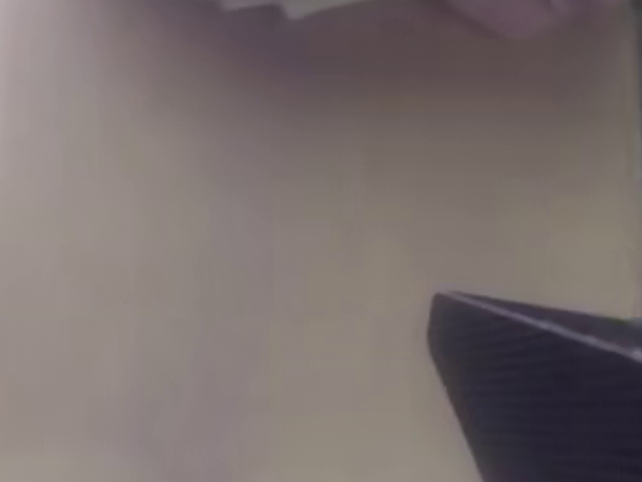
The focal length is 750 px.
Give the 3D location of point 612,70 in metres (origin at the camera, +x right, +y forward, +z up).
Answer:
(0.162, 0.380, 0.087)

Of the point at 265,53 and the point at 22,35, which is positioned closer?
the point at 22,35

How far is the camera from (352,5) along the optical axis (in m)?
0.34

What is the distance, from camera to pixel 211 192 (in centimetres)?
32.1

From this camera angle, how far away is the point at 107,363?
31.1 cm

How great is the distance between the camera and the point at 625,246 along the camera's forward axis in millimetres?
383

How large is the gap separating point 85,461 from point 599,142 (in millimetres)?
298

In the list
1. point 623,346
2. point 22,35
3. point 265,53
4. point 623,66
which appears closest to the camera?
point 623,346

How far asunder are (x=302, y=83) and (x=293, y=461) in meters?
0.17

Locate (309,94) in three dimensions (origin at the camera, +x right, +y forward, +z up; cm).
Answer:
(-0.5, 33.3, 6.6)

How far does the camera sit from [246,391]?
32.8 centimetres

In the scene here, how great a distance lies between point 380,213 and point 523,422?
25.6 centimetres

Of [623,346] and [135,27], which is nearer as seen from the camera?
[623,346]

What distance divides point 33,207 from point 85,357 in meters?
0.07

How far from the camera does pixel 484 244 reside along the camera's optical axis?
0.36 metres

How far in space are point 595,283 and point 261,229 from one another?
18.1 cm

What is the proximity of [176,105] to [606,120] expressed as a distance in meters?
0.23

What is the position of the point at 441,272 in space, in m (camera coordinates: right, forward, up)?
(0.057, 0.352, -0.016)

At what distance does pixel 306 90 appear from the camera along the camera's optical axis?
1.090 ft

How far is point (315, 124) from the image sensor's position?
0.33 metres

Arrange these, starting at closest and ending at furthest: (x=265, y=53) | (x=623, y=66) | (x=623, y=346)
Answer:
(x=623, y=346) < (x=265, y=53) < (x=623, y=66)

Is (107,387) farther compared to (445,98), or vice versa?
(445,98)

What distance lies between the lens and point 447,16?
35.1 centimetres
